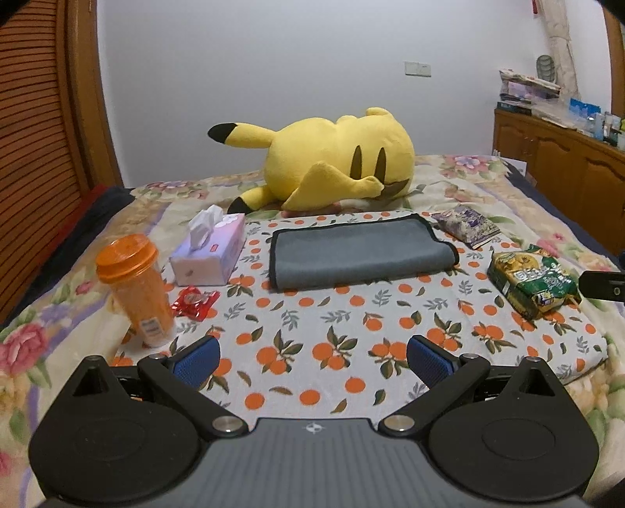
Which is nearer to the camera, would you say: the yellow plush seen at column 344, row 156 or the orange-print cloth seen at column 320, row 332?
Closer: the orange-print cloth
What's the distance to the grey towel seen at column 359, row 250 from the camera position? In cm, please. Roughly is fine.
Around 48 cm.
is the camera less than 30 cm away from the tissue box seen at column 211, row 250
Nope.
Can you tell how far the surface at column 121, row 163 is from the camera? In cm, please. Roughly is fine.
About 155 cm.
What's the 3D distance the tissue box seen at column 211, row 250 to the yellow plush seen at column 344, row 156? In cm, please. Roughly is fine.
~40 cm
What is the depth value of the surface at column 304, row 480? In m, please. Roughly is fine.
I'd say 0.04 m.
